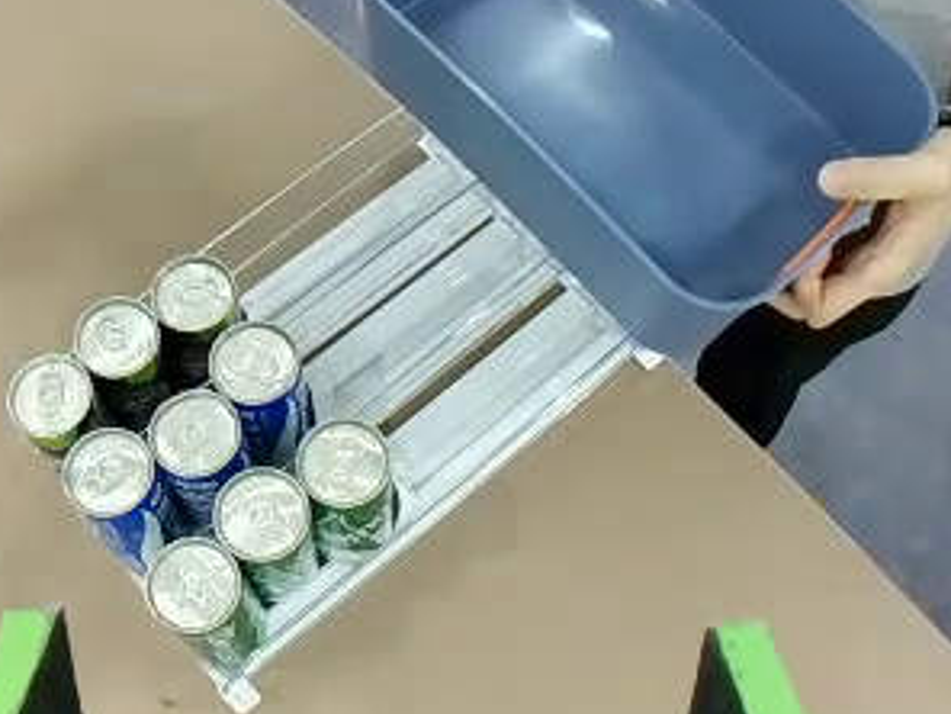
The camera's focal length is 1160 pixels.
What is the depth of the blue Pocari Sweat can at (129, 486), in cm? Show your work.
Actual span ≈ 5.0 cm
Edge pixels: (92, 525), (155, 461)
Span in the image = √((155 - 92)² + (525 - 461)²) = 90 px
Depth = focal length × actual span / span in the image = 1160 × 5.0 / 90 = 64.4 cm
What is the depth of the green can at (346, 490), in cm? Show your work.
Actual span ≈ 4.3 cm
Edge pixels: (312, 501), (388, 478)
Span in the image = √((388 - 312)² + (501 - 478)²) = 79 px
Depth = focal length × actual span / span in the image = 1160 × 4.3 / 79 = 63.1 cm
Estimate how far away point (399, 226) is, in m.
0.838
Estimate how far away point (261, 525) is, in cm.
60.8
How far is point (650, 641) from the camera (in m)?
0.710
